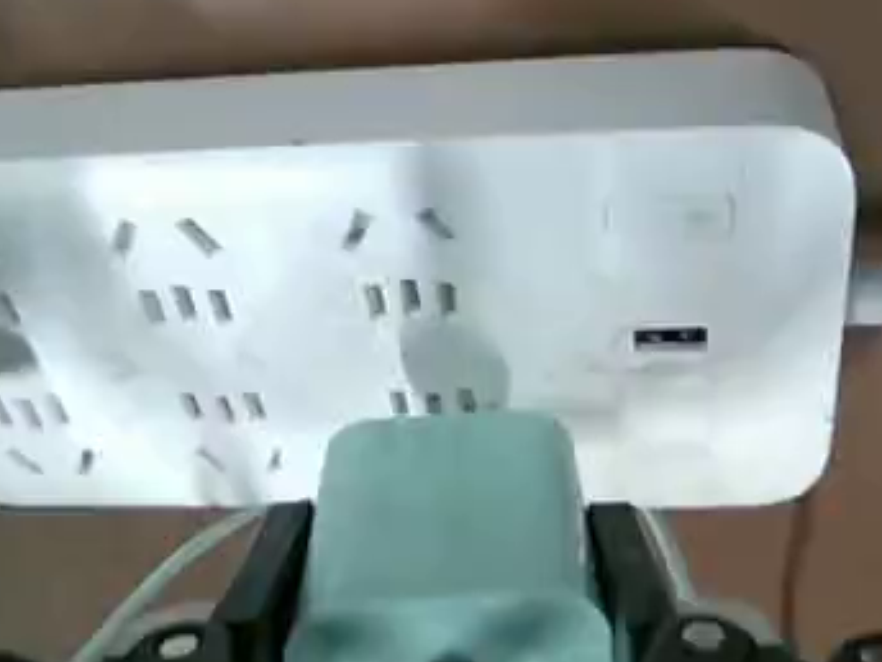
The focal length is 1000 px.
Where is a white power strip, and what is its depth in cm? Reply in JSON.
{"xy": [590, 175], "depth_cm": 15.4}
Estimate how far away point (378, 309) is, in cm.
17.2
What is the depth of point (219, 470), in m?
0.200
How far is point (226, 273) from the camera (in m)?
0.170
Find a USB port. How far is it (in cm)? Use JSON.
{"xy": [670, 339], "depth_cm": 17.1}
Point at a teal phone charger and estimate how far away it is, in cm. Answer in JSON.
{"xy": [449, 601], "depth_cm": 12.6}
